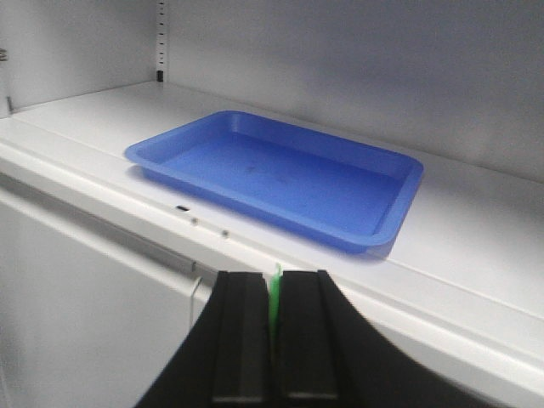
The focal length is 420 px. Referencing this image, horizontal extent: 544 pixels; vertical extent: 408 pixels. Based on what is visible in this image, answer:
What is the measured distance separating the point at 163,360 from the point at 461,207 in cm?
41.7

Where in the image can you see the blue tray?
[280, 173]

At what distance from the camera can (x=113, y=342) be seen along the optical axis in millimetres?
551

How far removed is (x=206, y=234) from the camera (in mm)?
430

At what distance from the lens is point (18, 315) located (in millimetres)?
657

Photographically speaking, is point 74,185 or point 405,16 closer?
point 74,185

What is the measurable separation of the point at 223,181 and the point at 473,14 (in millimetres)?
445

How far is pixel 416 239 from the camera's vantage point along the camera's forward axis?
460 mm

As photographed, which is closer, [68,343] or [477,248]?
[477,248]

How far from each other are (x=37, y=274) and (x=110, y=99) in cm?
34.4

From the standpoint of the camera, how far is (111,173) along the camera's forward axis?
1.679 feet

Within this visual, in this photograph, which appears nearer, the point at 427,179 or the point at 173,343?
the point at 173,343

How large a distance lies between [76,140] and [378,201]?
16.49 inches

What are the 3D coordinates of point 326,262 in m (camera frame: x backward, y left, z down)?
(-0.401, -0.052, 0.068)

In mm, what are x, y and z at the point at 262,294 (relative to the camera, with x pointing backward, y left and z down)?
(-104, 3, 26)

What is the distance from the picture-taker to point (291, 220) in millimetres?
407

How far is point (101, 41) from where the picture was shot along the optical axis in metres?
0.770

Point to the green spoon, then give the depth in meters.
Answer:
(275, 298), 0.103 meters

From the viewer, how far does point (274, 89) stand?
810 mm
